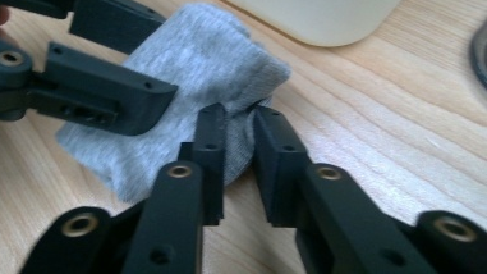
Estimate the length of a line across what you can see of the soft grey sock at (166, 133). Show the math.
Actual size ≈ 6.6 cm
Endpoints: (114, 189), (253, 43)
Size in pixels = √((253 − 114)² + (189 − 43)²) = 202 px
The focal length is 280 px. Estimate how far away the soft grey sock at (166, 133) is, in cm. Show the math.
Depth = focal length × actual size / size in pixels = 280 × 6.6 / 202 = 9.1 cm
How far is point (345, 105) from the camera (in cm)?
11.5
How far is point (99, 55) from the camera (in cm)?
14.8
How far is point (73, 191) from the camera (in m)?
0.116
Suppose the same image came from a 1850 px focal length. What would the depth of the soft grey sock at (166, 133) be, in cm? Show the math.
Depth = focal length × actual size / size in pixels = 1850 × 6.6 / 202 = 60.4 cm
